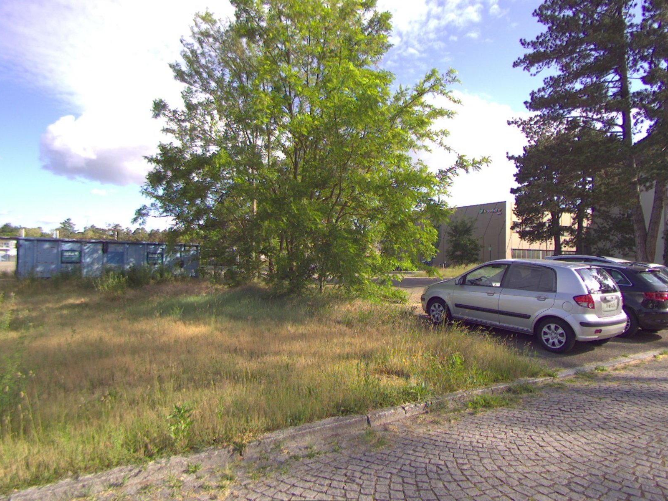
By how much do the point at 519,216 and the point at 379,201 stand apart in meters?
49.9

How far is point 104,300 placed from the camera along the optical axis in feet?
33.1

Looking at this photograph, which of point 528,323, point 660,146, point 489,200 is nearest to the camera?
point 528,323

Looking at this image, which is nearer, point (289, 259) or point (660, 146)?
point (289, 259)

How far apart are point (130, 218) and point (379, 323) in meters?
9.07

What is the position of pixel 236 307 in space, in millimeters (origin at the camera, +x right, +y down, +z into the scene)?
(-2242, 1248, 9288)

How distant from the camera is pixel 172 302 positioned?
366 inches

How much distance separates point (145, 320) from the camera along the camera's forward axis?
767 centimetres

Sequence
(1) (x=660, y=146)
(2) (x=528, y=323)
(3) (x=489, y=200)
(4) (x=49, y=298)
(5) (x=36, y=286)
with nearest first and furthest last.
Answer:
(2) (x=528, y=323) < (4) (x=49, y=298) < (5) (x=36, y=286) < (1) (x=660, y=146) < (3) (x=489, y=200)

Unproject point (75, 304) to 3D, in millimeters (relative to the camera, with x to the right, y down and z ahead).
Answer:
(-6169, 1238, 9514)

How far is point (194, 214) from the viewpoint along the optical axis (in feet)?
45.6

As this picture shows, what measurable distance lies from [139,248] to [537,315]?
14700 millimetres

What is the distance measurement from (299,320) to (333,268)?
1276 millimetres

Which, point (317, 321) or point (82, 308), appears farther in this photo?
point (82, 308)

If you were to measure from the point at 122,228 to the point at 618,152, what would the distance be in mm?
22650

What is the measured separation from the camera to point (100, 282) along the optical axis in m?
11.2

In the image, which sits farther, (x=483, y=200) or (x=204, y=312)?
(x=483, y=200)

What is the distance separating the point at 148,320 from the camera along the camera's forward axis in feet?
25.7

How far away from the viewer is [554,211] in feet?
177

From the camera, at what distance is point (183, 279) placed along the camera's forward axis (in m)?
14.5

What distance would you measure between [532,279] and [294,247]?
6271 millimetres

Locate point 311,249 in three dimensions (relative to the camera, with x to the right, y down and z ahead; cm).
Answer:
(-63, -4, 1102)

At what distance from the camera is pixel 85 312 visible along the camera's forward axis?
8771 millimetres
